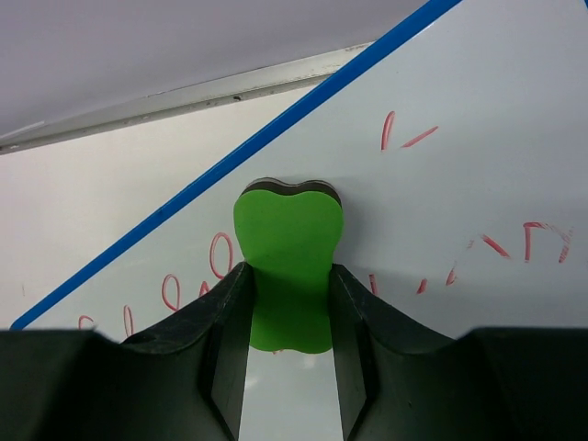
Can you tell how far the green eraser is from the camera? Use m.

0.136 metres

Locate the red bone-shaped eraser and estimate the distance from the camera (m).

I don't see a red bone-shaped eraser.

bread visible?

no

